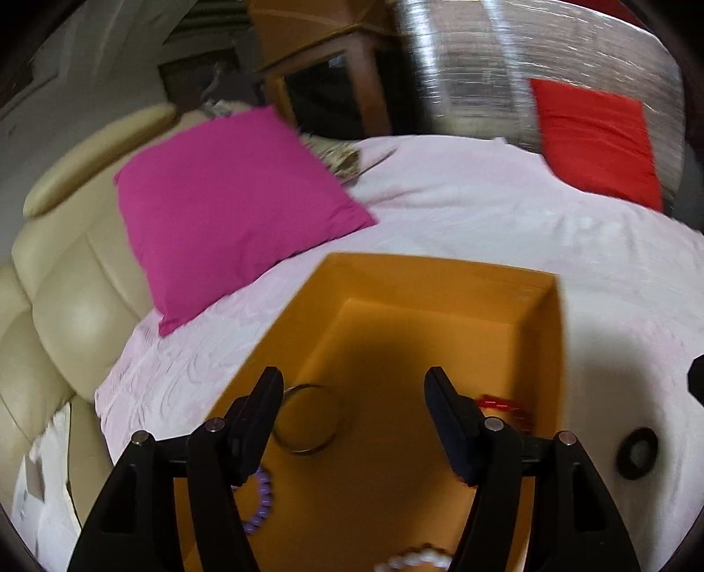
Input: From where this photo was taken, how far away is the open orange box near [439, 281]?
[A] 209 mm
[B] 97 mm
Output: A
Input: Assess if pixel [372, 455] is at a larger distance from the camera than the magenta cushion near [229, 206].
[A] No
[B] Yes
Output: A
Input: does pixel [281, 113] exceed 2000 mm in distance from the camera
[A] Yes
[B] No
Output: B
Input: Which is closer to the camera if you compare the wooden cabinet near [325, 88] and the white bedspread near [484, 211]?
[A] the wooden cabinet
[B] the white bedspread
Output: B
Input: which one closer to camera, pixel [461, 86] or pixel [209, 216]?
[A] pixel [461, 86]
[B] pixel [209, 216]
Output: B
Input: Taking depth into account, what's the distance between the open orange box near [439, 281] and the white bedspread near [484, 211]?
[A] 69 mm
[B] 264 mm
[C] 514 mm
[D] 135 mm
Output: B
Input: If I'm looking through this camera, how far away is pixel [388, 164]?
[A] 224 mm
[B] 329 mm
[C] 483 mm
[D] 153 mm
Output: C
